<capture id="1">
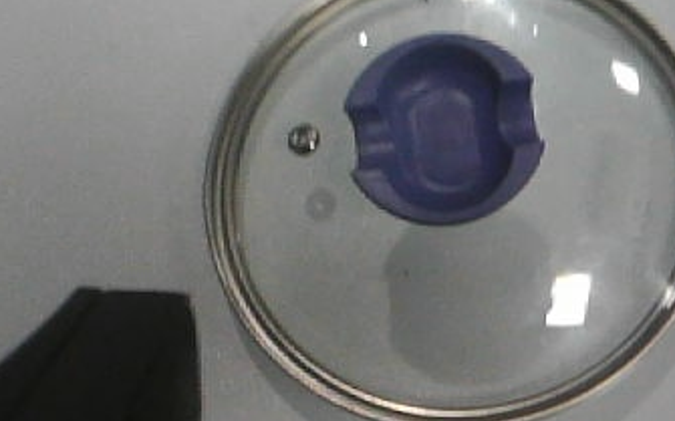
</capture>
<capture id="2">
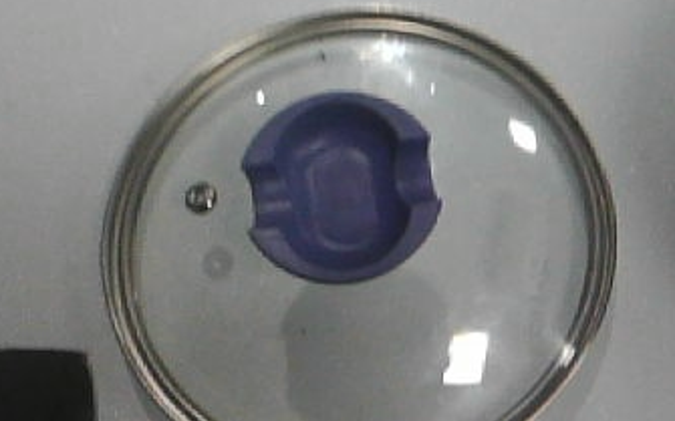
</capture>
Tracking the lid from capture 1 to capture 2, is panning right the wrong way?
yes
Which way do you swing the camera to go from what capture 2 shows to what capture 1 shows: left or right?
left
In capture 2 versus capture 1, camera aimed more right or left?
right
